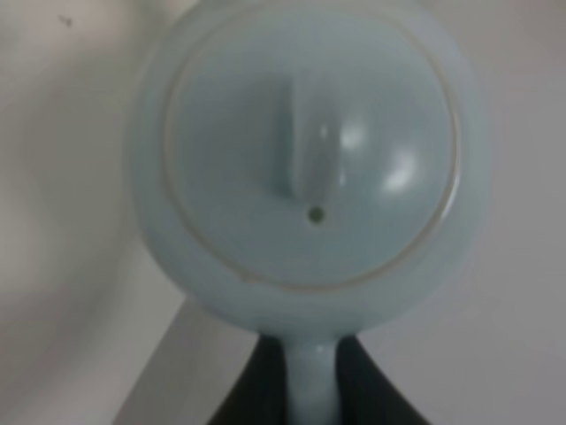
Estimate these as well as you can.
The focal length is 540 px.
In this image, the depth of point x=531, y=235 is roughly 308 millimeters.
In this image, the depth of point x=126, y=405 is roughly 281 millimeters.
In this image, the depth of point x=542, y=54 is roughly 319 millimeters.
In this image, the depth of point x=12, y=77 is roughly 143 millimeters.
